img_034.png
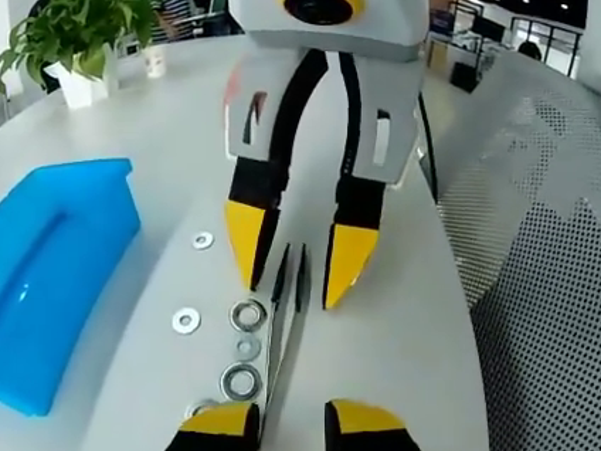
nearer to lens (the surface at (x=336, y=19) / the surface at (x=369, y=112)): The surface at (x=336, y=19).
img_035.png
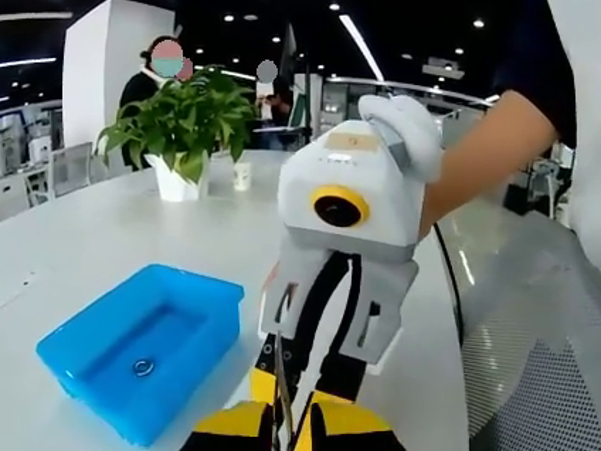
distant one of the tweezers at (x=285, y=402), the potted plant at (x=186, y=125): The potted plant.
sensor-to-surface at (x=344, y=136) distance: 5 inches.
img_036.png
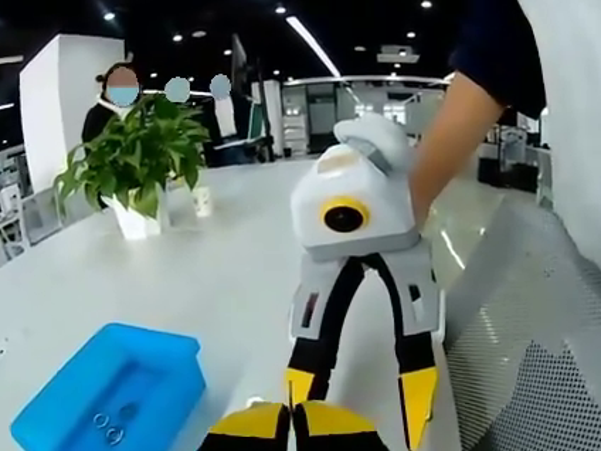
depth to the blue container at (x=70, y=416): 7 inches.
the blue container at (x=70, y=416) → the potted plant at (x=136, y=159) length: 18 inches.
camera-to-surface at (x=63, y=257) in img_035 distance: 16 inches.
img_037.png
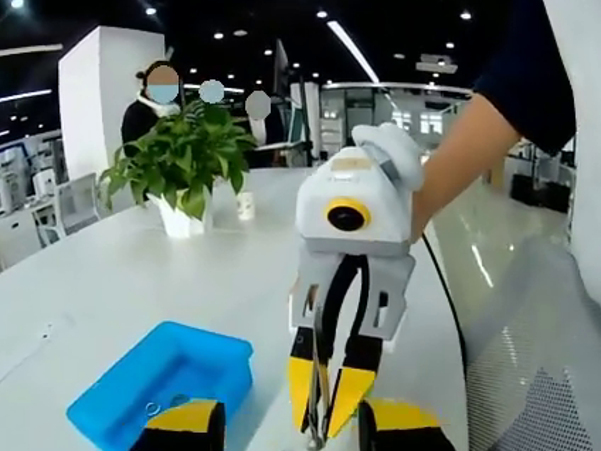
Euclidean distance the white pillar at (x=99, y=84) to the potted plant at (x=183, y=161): 116 inches.
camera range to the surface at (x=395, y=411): 3 inches.
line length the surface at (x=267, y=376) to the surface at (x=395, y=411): 9 inches.
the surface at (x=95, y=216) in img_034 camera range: 6 inches.
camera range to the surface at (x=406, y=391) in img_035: 8 inches.
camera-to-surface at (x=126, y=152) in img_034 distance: 12 inches.
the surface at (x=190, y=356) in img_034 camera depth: 5 inches.
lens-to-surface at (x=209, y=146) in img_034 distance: 12 inches.
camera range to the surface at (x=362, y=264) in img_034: 5 inches.
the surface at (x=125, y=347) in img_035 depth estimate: 9 inches.
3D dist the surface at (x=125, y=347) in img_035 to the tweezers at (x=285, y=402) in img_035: 7 inches.
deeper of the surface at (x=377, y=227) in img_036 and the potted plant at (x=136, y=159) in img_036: The potted plant at (x=136, y=159) in img_036.
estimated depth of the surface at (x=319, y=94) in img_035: 226 inches.
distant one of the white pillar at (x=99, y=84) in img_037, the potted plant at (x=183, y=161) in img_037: The white pillar.
